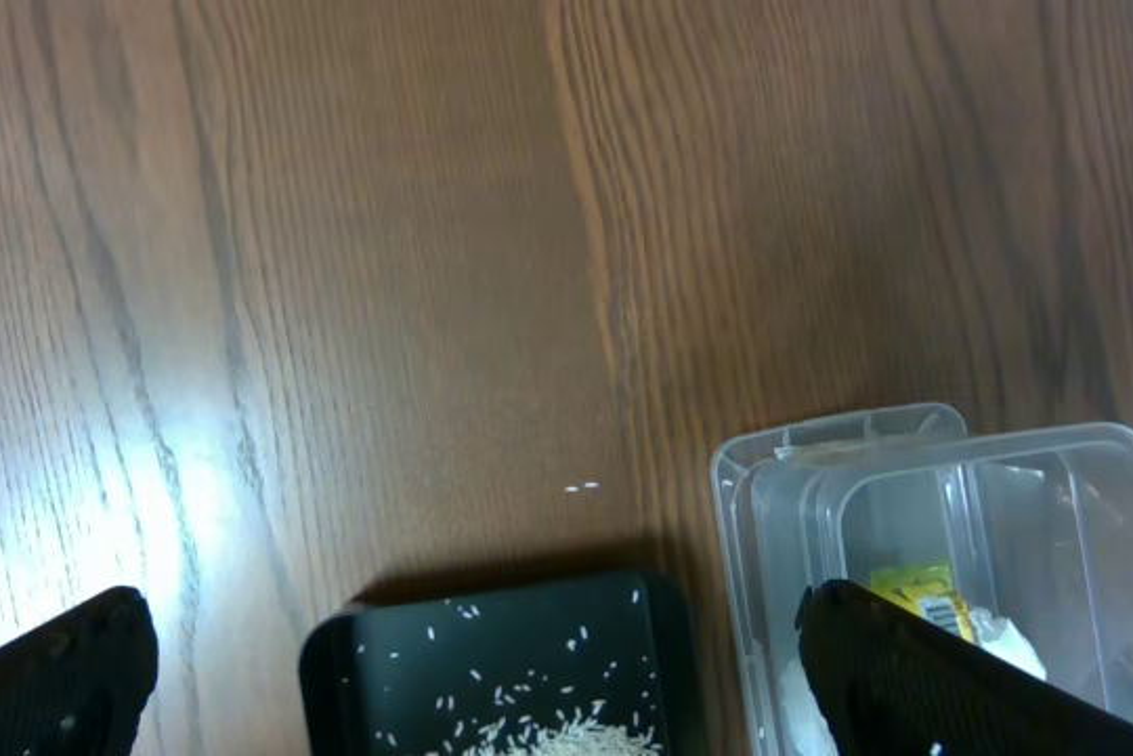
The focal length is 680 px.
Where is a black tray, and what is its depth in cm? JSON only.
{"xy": [506, 631], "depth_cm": 36.2}
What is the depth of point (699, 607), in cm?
36.8
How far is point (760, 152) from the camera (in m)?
0.371
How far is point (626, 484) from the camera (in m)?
0.367
